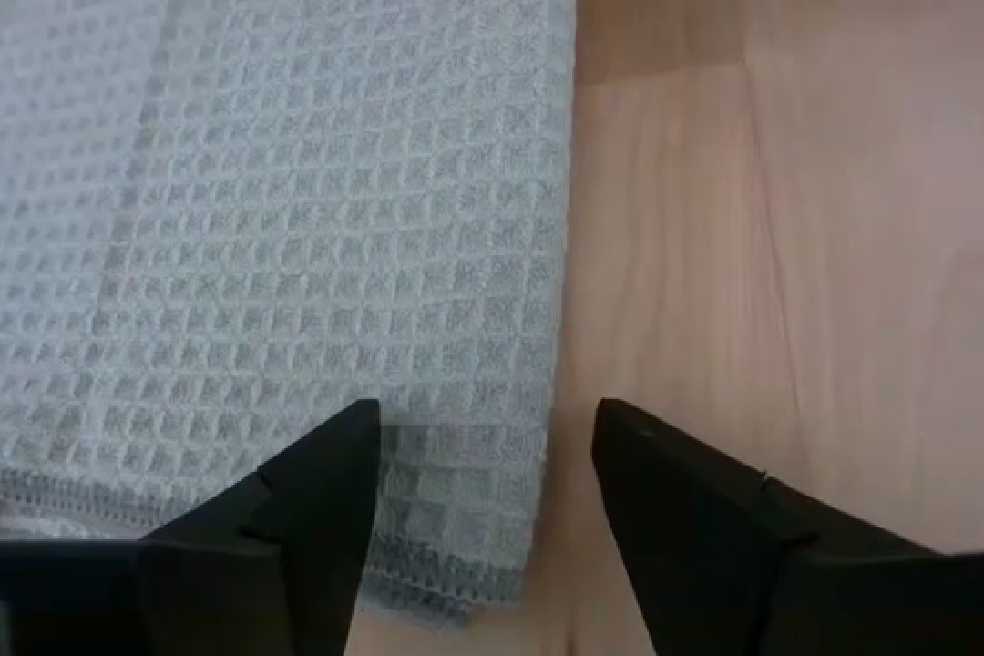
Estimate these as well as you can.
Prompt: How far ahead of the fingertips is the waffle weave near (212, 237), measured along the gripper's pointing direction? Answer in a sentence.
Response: Along where the gripper points, the separation between its tips and the waffle weave near (212, 237) is 1.4 inches.

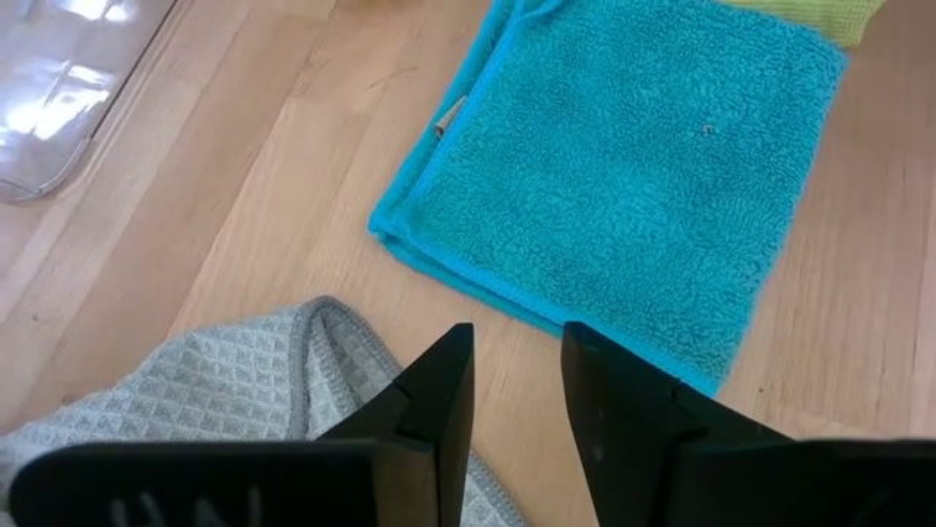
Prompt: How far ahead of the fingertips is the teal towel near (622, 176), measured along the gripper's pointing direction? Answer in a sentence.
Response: Along where the gripper points, the separation between its tips and the teal towel near (622, 176) is 3.6 inches.

